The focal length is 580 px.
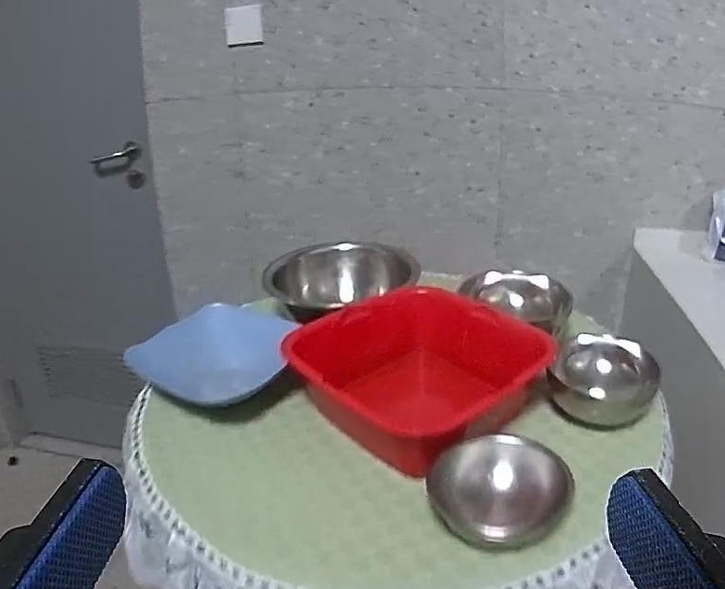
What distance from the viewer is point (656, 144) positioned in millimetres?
1199

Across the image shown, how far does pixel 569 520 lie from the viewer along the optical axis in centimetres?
46.4

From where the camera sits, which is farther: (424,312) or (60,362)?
(60,362)

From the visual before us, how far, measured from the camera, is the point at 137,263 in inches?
61.42

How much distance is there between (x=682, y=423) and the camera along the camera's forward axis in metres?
0.930

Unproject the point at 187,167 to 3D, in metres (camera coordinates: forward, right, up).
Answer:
(1.397, -0.436, 0.316)

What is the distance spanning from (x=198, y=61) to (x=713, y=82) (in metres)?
1.207

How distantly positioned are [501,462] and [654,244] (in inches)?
38.50

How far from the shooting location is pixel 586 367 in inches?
24.00

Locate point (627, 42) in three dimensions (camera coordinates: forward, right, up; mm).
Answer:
(1122, 585, 558)

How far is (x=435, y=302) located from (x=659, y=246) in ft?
2.704

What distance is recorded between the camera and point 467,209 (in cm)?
134.6

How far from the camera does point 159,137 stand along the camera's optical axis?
137.2cm

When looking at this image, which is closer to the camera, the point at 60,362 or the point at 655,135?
the point at 655,135

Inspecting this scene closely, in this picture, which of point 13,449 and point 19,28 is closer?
point 19,28

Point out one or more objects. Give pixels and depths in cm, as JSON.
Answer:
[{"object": "blue square plate", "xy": [214, 352], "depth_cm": 69.1}, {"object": "red square basin", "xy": [419, 366], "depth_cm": 69.4}, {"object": "round table", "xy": [270, 511], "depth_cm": 49.7}, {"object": "grey door", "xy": [36, 119], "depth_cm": 142.3}]

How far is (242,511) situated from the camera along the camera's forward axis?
495 millimetres

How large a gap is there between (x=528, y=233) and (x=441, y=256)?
215mm
